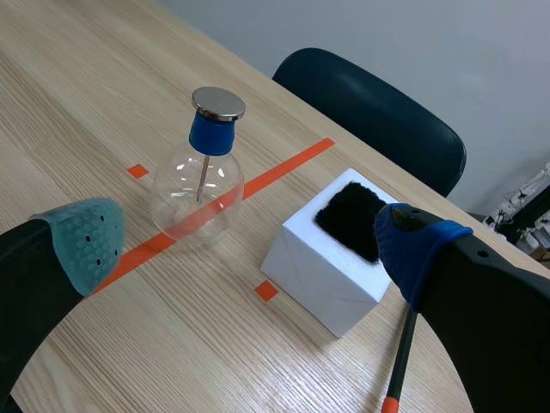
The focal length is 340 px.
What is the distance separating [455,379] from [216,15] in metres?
1.36

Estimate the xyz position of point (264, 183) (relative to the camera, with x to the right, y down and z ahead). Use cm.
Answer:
(-2.3, -2.9, 47.2)

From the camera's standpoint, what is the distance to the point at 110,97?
49.2cm

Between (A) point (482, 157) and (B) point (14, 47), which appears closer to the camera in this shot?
(B) point (14, 47)

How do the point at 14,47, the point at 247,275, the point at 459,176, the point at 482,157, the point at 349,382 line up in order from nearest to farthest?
the point at 349,382, the point at 247,275, the point at 14,47, the point at 459,176, the point at 482,157

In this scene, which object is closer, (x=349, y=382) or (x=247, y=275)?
(x=349, y=382)

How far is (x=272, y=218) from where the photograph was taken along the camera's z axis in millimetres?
431

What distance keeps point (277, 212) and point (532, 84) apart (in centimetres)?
134.9

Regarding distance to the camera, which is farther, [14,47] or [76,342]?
[14,47]

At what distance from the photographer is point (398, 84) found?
1338 mm

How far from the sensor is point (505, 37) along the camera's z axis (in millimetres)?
1161

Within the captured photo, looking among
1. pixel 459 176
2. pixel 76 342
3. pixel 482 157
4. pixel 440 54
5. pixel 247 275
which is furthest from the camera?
pixel 482 157

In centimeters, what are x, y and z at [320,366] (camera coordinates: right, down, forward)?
(3.8, 15.4, 31.9)

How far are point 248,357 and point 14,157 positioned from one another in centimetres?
33.4

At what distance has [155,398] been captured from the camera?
0.26m

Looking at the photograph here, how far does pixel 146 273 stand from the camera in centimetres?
32.7

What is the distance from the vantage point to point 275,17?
4.079 ft

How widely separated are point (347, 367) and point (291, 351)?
5.8 centimetres

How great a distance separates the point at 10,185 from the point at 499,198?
1.91m

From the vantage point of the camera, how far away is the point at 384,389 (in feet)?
1.06

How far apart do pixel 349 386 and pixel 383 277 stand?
0.355ft

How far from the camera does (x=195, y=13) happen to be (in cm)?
127.3

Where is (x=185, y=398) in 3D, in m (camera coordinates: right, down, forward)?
(-0.076, 0.155, 0.265)
